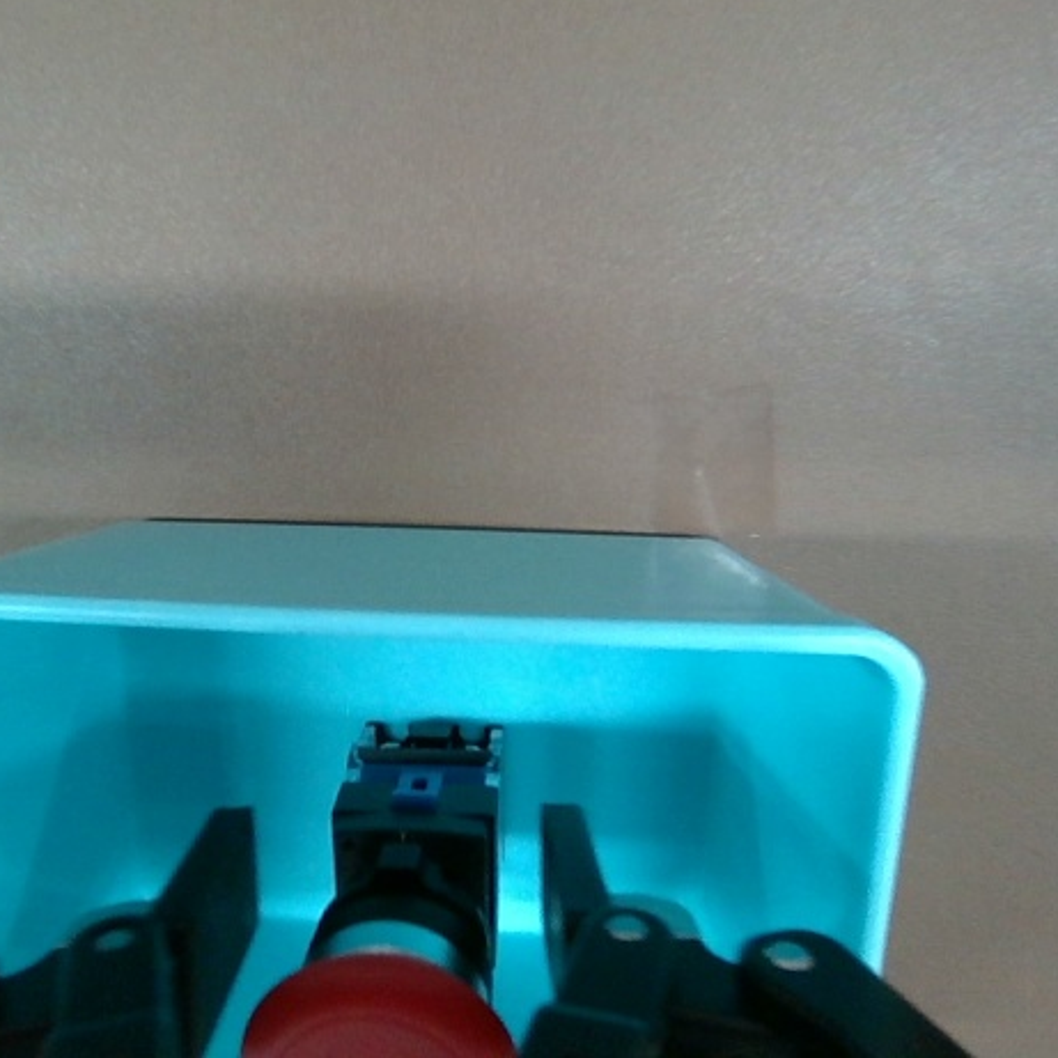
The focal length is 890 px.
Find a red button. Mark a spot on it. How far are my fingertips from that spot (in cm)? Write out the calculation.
Where the fingertips would meet: pixel (398, 853), depth ≈ 16.4 cm
Red button: pixel (359, 1006), depth ≈ 11.2 cm
Ahead = object depth - fingertip depth = 11.2 - 16.4 = -5.2 cm
Right of the fingertips ≈ -0.2 cm
Down from the fingertips ≈ 0.0 cm
Straight-line distance = sqrt(ahead^2 + right^2 + down^2) = sqrt((-5.2)^2 + (-0.2)^2 + 0.0^2) = 5.2 cm
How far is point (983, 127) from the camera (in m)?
0.156
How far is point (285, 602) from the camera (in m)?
0.116
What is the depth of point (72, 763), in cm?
17.1
